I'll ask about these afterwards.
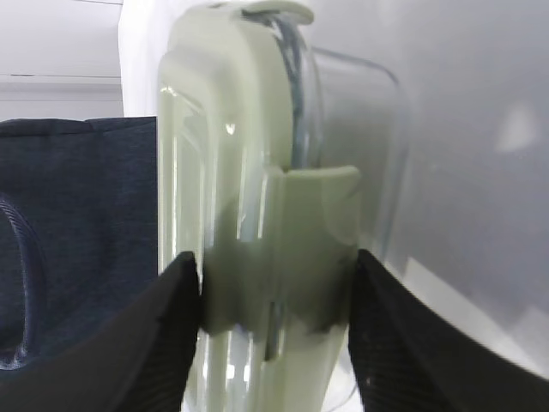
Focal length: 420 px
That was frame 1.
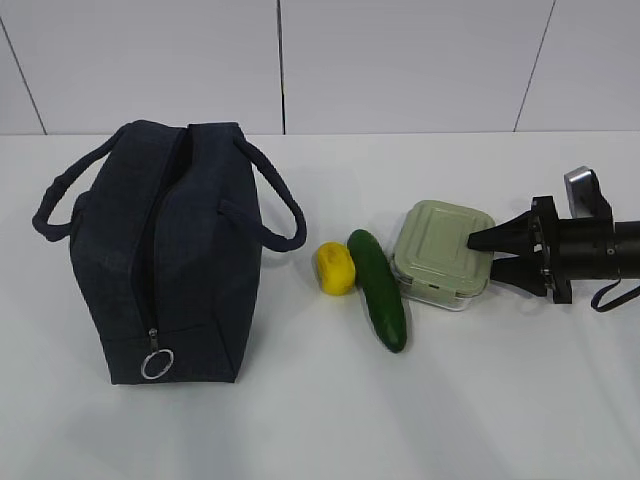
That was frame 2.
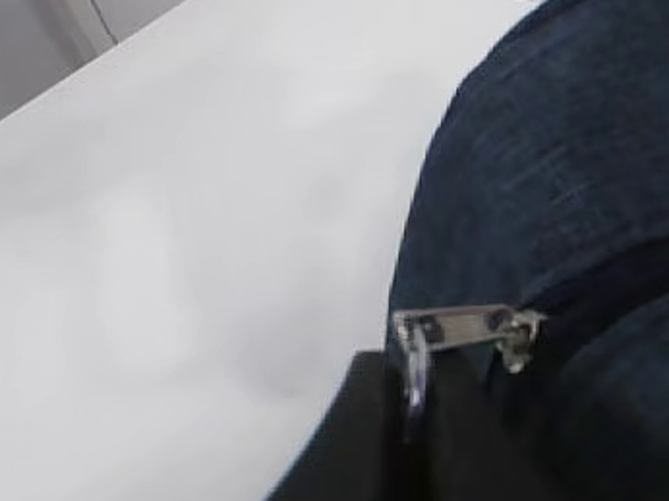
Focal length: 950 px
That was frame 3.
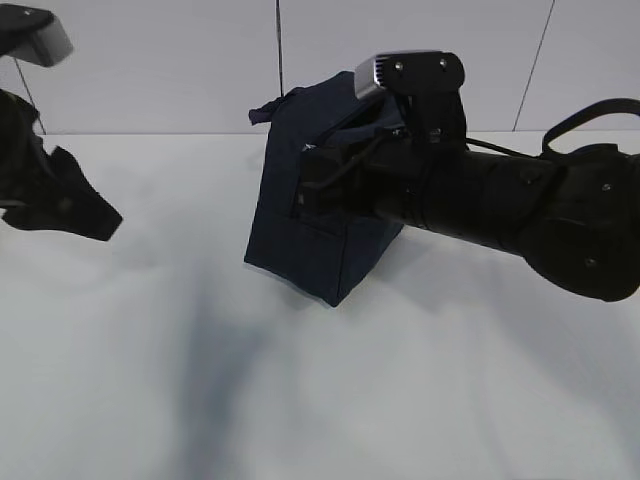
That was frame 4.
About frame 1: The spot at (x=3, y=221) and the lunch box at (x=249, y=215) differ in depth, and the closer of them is the lunch box at (x=249, y=215).
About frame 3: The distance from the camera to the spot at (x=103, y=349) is 18.3 inches.
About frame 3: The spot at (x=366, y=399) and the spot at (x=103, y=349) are 14.9 inches apart.
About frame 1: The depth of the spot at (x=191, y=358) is 4.3 inches.
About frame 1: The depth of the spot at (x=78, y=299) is 12.5 inches.
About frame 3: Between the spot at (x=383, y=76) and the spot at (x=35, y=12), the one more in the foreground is the spot at (x=383, y=76).
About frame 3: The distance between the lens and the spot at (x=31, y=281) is 20.6 inches.
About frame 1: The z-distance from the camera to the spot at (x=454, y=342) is 2.9 inches.
